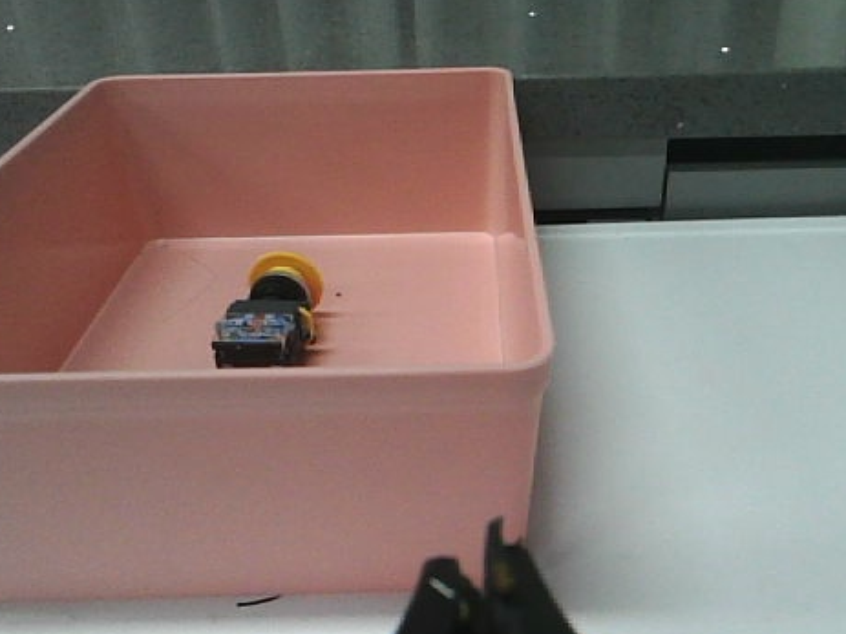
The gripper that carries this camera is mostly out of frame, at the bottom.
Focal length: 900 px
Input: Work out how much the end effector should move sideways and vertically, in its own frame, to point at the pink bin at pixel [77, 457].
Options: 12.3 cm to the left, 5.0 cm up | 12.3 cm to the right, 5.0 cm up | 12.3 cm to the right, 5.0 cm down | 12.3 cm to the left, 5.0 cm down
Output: 12.3 cm to the left, 5.0 cm down
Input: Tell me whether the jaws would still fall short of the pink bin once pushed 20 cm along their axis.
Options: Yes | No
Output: No
